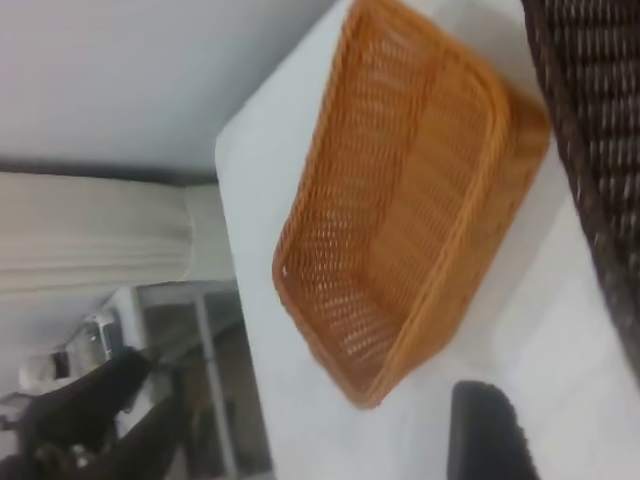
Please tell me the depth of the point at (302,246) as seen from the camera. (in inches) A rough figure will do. about 24 inches
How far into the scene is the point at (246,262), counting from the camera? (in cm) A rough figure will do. about 87 centimetres
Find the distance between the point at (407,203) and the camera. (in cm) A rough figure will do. about 60 centimetres
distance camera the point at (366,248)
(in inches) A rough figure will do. about 25 inches
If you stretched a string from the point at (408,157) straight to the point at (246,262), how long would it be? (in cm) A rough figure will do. about 34 centimetres
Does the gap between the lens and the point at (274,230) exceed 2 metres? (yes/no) no
